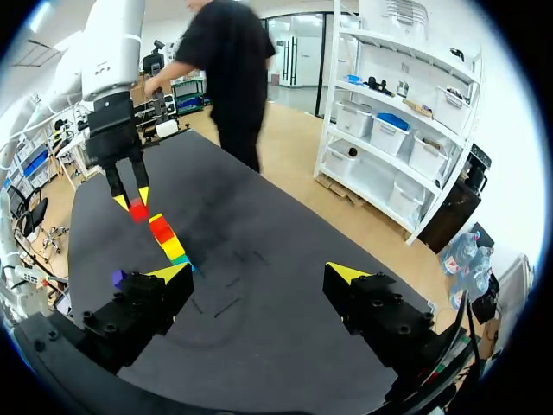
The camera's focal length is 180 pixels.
What's the depth to the spot at (300,226), in m? Roughly is fine. Tell me briefly. -> Roughly 0.4m from the viewpoint.
What depth does the camera see the spot at (291,187) at, in m? Roughly is fine. Tell me briefly. -> Estimated at 1.6m.
How much is the distance from the spot at (376,156) to the spot at (327,286), in m? Roughly is fine. Tell me briefly. -> 1.9m
Relative to the spot at (376,156), how far back does the spot at (169,94) sit, in m? Roughly is fine. Tell me briefly. -> Close to 0.6m.
I'm trying to figure out if the spot at (327,286) or the spot at (408,237) is closer to the camera. Which? Tell me briefly. -> Looks like the spot at (327,286).
